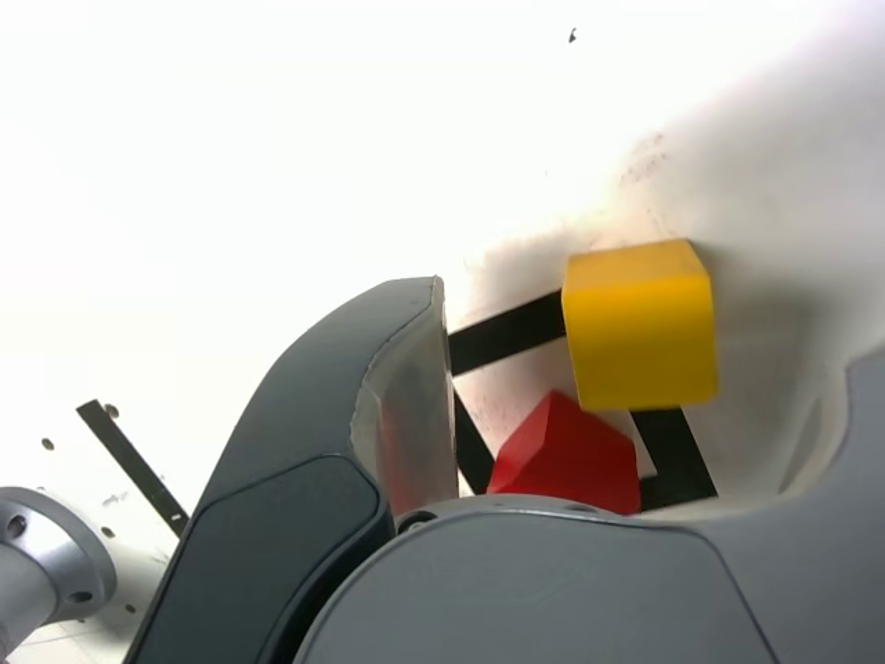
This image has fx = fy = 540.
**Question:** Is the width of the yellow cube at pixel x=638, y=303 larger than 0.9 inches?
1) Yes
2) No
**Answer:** 1

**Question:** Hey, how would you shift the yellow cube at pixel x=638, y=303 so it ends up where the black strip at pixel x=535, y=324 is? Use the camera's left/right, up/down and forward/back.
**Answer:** left 0.8 inches, down 0.2 inches, forward 2.1 inches

